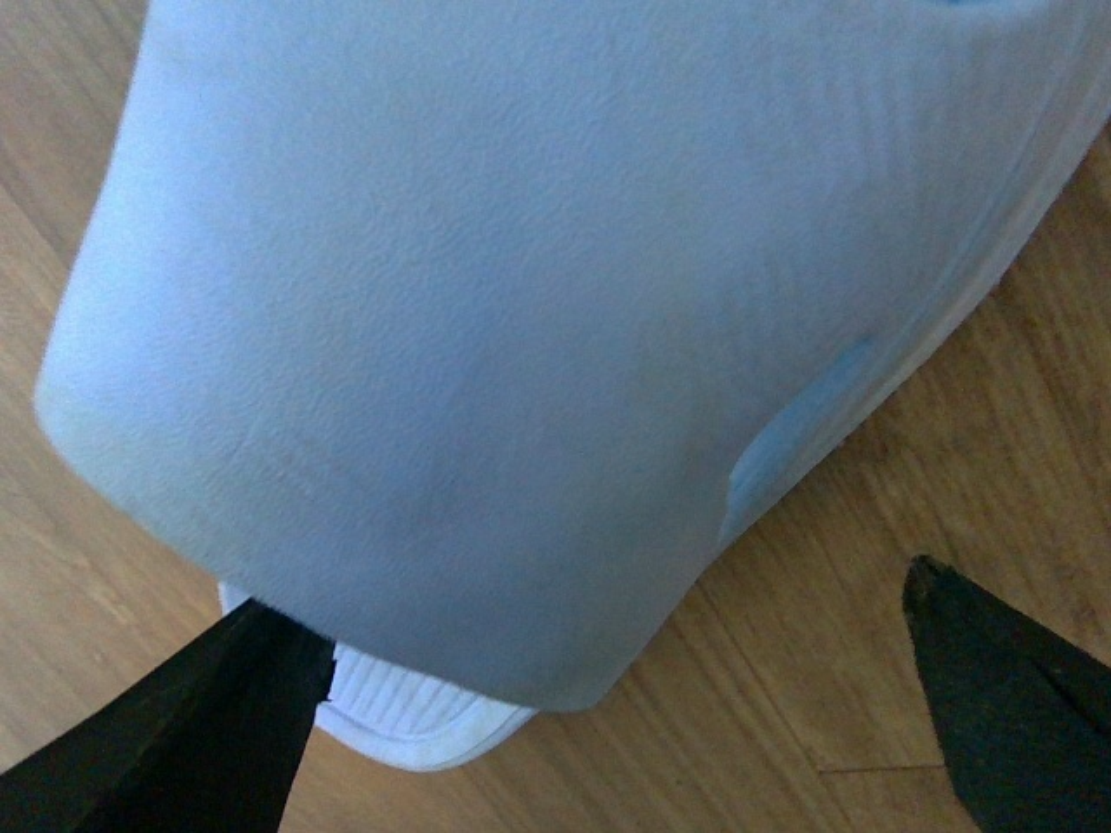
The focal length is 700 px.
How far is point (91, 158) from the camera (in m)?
0.141
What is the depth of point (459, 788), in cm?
20.3
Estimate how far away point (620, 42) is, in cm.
5.6
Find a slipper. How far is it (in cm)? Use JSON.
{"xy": [521, 314], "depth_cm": 6.0}
